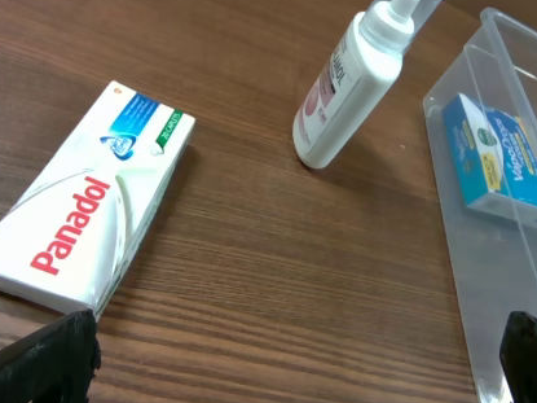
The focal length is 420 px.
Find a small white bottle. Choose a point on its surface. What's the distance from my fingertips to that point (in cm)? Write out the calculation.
Where the fingertips would meet: at (298, 332), depth ≈ 9.5 cm
Small white bottle: at (362, 68), depth ≈ 23.2 cm
Forward = object depth − fingertip depth = 23.2 − 9.5 = 13.7 cm
Right of the fingertips ≈ 3.4 cm
Down from the fingertips ≈ -9.7 cm
Total distance = √(forward² + right² + down²) = √(13.7² + 3.4² + (-9.7)²) = 17.1 cm
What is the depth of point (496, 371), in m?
0.25
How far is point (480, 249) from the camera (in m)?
0.28
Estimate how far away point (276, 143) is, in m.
0.30
